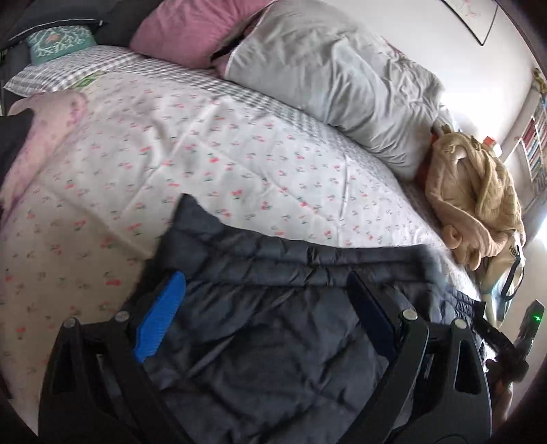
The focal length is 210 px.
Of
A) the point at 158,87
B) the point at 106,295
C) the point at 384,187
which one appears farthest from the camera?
the point at 384,187

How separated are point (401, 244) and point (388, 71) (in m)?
0.600

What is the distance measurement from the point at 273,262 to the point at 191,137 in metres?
0.219

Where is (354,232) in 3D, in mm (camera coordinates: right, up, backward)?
(153, -23, -341)

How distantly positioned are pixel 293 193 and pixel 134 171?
0.235m

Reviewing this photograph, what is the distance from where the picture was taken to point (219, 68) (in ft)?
1.620

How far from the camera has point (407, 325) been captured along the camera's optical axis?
61mm

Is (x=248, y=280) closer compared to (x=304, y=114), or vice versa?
(x=248, y=280)

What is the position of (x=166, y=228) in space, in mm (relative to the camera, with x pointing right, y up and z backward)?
(-110, -11, -216)

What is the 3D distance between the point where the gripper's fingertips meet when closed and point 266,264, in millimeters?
80

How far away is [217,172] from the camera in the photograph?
0.955 ft

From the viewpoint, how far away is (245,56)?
46.0cm

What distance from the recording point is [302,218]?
1.013 feet

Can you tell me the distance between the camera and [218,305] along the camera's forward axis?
0.169 m

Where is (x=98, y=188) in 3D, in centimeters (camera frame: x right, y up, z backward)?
(-20.8, 3.8, -20.0)

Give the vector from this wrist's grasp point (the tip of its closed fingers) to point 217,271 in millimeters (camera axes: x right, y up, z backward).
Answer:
(-45, -14, -56)

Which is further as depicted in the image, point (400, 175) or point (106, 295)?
point (400, 175)

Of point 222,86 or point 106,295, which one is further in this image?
point 222,86

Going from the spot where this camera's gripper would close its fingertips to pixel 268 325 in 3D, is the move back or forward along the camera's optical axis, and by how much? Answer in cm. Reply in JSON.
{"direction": "forward", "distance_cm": 4.2}

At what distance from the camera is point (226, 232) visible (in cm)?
22.0

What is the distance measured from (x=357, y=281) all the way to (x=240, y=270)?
0.121 metres

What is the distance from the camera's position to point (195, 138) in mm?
291

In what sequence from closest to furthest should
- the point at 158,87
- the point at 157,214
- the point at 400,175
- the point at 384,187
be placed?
1. the point at 157,214
2. the point at 158,87
3. the point at 384,187
4. the point at 400,175

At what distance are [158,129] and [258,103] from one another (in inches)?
10.76

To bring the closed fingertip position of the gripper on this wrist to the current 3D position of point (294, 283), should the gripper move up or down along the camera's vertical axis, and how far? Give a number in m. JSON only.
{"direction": "down", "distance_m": 0.032}

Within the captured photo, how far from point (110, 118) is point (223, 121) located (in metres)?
0.210

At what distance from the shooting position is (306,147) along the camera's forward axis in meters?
0.373
